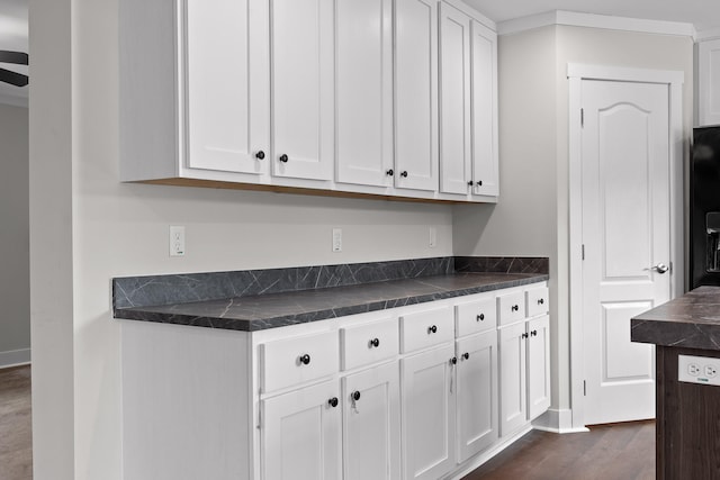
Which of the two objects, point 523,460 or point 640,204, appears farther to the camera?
point 640,204

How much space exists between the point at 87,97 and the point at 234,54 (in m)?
0.51

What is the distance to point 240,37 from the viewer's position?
215 cm

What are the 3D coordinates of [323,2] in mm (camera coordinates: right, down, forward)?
(-147, -952, 2498)

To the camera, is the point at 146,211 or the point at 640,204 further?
the point at 640,204

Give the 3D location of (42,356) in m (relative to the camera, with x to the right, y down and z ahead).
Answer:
(-1.07, 0.40, 2.11)

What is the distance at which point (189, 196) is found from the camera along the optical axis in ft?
7.81

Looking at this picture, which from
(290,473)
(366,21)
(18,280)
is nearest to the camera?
(290,473)

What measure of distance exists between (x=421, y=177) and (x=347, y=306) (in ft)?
3.90

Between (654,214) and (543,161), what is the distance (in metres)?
0.76

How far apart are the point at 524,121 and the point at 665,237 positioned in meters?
1.12

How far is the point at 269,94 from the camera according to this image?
7.42ft

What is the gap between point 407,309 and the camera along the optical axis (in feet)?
8.01

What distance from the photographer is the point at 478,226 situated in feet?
13.0

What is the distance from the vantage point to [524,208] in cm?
382

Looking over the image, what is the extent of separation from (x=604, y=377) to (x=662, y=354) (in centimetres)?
221

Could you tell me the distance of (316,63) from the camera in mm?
2461

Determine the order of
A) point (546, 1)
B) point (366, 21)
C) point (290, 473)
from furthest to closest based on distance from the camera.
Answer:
point (546, 1) → point (366, 21) → point (290, 473)

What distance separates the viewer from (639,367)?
3.80 metres

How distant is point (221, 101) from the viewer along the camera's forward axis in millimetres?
2080

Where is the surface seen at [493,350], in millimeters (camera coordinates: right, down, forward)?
(658, 544, 3076)

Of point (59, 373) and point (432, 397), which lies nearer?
point (59, 373)

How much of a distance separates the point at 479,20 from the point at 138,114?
230 centimetres
